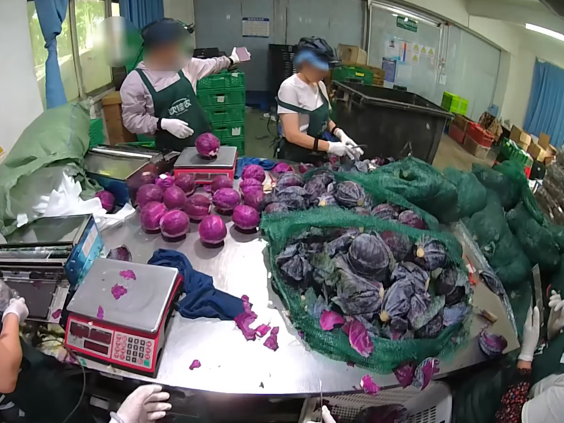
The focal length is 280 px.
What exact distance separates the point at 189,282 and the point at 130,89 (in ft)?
3.46

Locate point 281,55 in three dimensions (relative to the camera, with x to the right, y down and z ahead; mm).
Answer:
(106, -3060, 4852)

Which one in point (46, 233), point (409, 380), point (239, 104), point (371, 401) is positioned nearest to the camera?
point (409, 380)

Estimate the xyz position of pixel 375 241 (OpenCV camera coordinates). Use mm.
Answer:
(277, 82, 775)

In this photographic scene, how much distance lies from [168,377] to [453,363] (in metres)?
0.86

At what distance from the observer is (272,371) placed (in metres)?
0.63

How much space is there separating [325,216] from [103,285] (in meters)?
0.70

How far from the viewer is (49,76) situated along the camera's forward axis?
1520mm

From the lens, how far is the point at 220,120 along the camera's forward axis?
297.9 cm

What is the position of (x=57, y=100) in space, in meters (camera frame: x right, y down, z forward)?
(-1.864, -1.019, 1.658)

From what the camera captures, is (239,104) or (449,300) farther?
(239,104)

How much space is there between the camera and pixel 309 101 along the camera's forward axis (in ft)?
4.73

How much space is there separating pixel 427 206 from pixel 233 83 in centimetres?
259.1

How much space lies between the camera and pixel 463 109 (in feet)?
15.37

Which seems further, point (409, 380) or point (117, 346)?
point (409, 380)

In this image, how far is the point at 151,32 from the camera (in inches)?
43.32

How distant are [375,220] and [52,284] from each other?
1.04m

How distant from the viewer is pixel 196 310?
2.419ft

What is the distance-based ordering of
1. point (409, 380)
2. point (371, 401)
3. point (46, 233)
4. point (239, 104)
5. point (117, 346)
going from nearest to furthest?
point (117, 346), point (409, 380), point (46, 233), point (371, 401), point (239, 104)

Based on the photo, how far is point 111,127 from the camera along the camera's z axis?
9.075 feet

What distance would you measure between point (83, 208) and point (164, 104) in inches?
28.39

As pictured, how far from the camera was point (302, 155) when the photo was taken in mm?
1533
